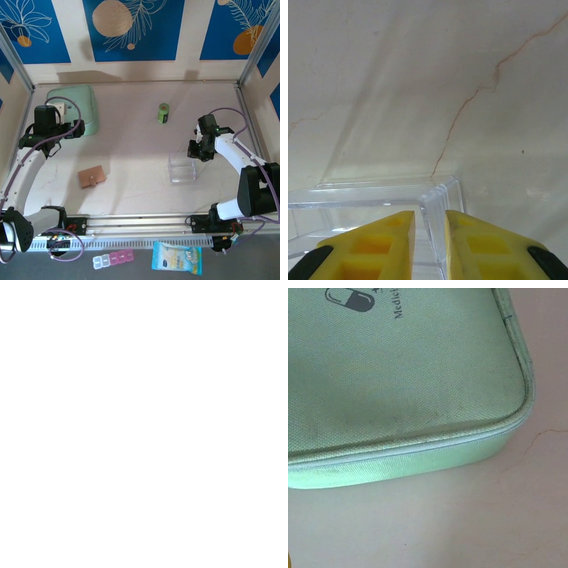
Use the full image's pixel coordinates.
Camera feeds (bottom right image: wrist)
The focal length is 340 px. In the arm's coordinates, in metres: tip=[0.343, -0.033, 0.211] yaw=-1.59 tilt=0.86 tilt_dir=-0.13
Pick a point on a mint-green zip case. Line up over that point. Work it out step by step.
Mint-green zip case: at (349, 342)
Spot straight below the gripper: (427, 564)
Offset right in the image ≈ -0.062 m
Offset up in the image ≈ 0.143 m
Image right, in the arm's axes = (cos(yaw), sin(yaw)) = (cos(-1.59), sin(-1.59)) = (-0.019, -1.000)
Image up, in the arm's axes = (-sin(yaw), cos(yaw)) = (1.000, -0.019)
Move = offset right × image right + offset up × image up = -0.062 × (-0.019, -1.000) + 0.143 × (1.000, -0.019) = (0.144, 0.059) m
Target = tip + move = (0.343, -0.033) + (0.144, 0.059) = (0.487, 0.026) m
Distance to move = √(0.144² + 0.059²) = 0.156 m
Already lined up (within 0.02 m)? 0.156 ≥ 0.02, so no
